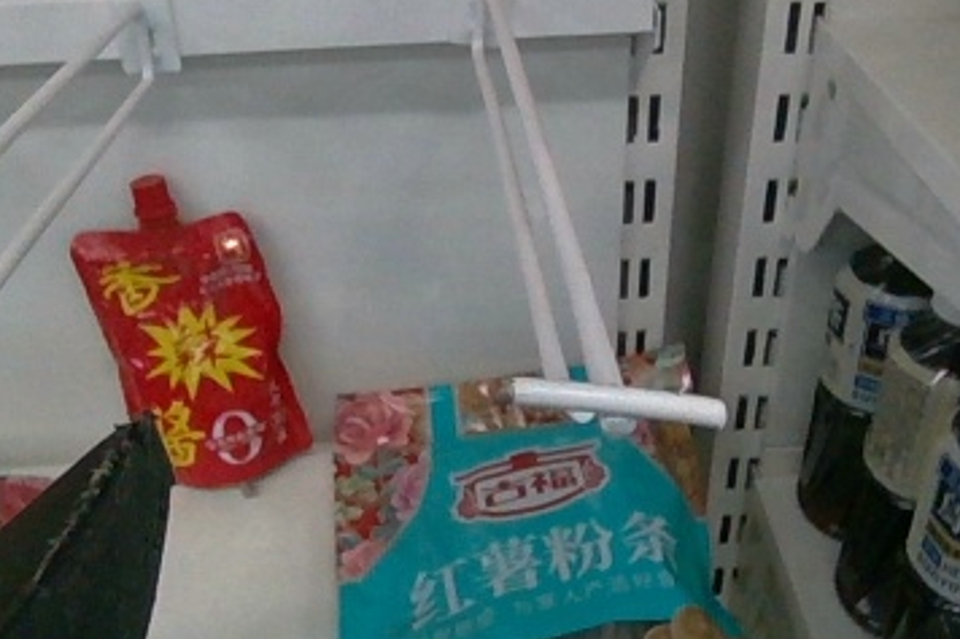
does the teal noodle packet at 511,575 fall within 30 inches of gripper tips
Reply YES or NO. YES.
